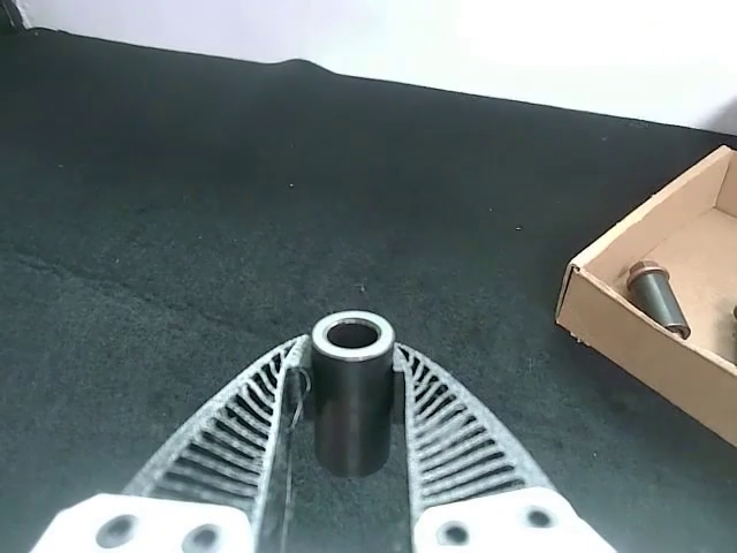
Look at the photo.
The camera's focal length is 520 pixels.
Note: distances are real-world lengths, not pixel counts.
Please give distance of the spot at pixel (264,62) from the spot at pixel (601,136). Roughly 327 mm
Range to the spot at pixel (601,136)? Roughly 406 mm
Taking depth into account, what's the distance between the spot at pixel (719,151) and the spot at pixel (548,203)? Roughly 99 mm
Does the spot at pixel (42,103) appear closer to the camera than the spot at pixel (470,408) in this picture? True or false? False
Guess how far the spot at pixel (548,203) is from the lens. Roughly 357 mm
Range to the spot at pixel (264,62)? Roughly 527 mm
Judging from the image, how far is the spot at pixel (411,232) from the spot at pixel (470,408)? Roughly 246 mm
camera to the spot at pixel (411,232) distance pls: Roughly 346 mm
